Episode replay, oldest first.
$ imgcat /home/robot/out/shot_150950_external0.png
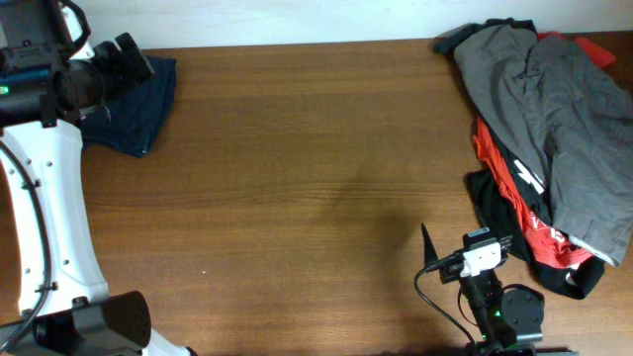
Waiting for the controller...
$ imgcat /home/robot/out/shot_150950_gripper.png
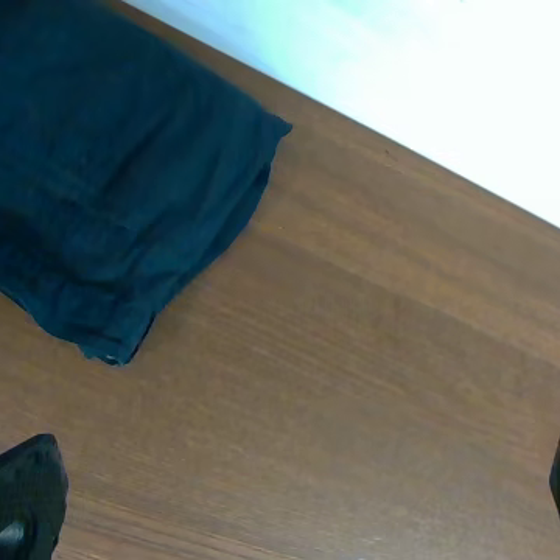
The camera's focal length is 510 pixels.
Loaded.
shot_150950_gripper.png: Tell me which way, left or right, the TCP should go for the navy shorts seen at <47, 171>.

left

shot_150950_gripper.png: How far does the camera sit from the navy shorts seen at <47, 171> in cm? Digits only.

36.6

